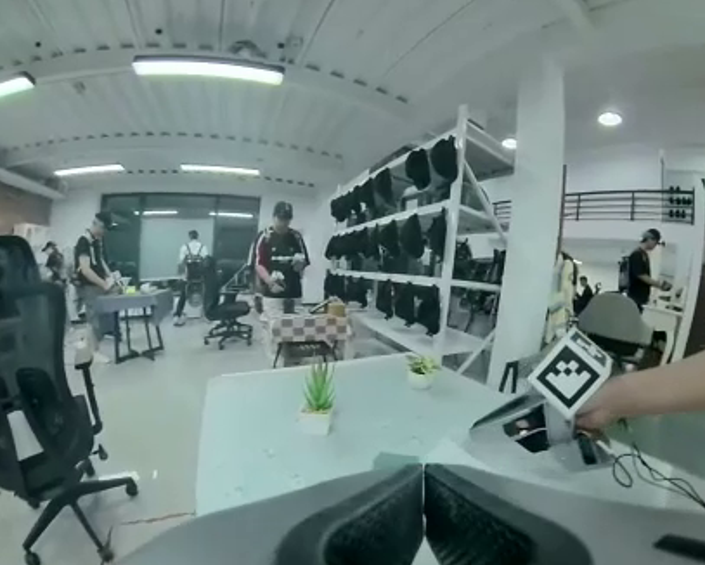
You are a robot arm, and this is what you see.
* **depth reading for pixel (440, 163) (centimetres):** 133.4
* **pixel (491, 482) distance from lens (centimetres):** 6.4
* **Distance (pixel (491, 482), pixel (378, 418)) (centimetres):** 43.2
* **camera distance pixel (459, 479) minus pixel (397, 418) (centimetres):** -38.1
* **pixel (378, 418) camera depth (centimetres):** 45.3
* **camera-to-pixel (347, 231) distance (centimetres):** 270.2
